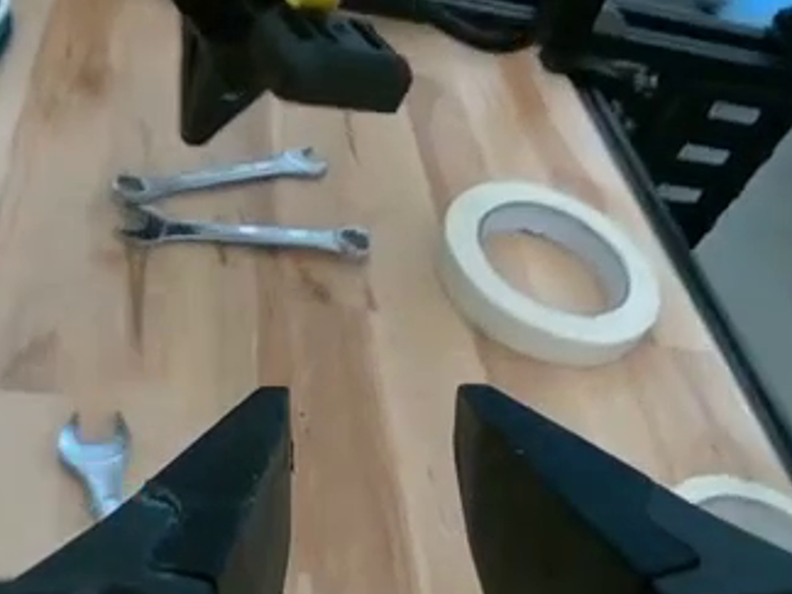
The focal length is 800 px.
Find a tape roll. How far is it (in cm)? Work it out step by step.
Position in the image: (507, 206)
Opposite edges: (445, 228), (655, 323)
Size in the image = sqrt((655 - 445)^2 + (323 - 228)^2) = 230 px
Actual size: about 10.9 cm
Distance = focal length * actual size / size in the image = 800 * 10.9 / 230 = 37.9 cm
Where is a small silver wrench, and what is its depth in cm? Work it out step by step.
Position in the image: (94, 460)
Opposite edges: (64, 466), (125, 466)
Size in the image = 125 - 64 = 61 px
Actual size: about 2.1 cm
Distance = focal length * actual size / size in the image = 800 * 2.1 / 61 = 27.5 cm
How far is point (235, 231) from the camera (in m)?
0.376
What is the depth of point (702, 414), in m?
0.368
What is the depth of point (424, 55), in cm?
55.1
